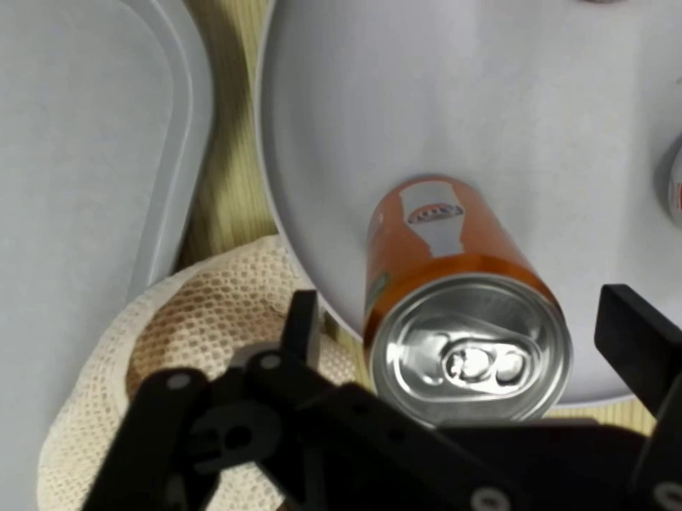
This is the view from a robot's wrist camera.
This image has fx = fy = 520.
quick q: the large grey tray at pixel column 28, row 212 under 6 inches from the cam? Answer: nope
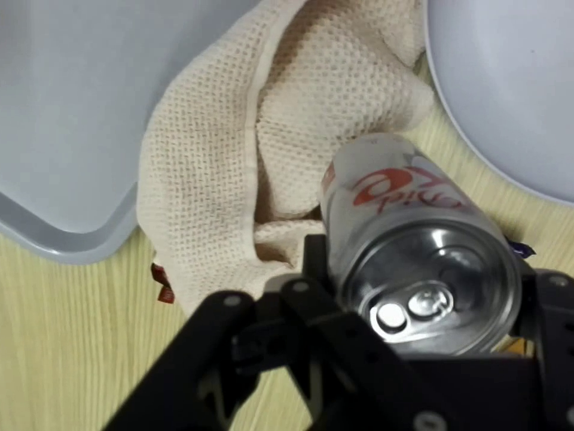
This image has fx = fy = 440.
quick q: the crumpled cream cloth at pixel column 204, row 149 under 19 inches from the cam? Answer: yep
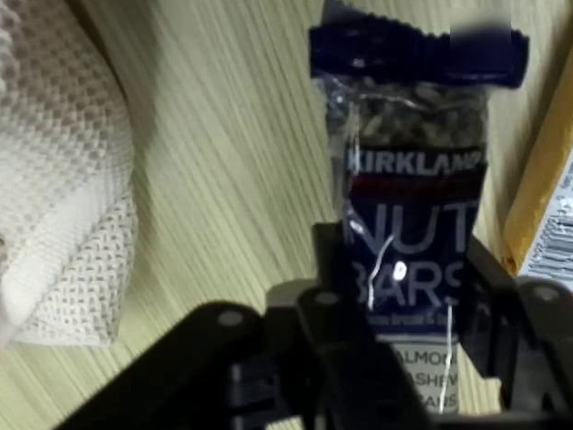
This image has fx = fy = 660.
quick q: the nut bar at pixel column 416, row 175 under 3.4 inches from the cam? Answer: nope
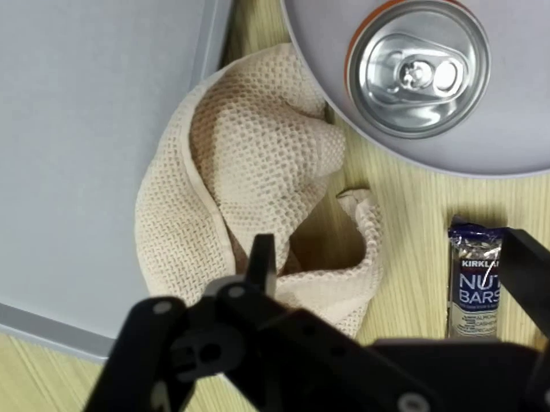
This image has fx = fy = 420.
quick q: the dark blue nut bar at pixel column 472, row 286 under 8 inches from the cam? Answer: nope
